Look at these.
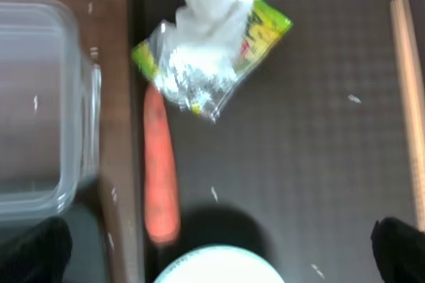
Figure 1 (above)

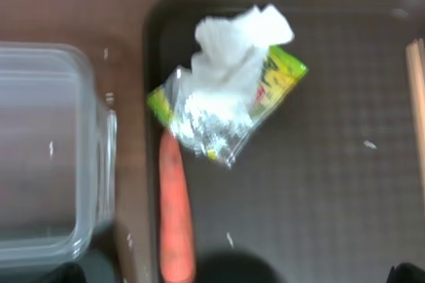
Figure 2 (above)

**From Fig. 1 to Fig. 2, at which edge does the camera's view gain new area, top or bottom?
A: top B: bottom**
A

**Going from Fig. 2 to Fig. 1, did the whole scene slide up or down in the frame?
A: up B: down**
A

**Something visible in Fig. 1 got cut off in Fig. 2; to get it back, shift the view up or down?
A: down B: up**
A

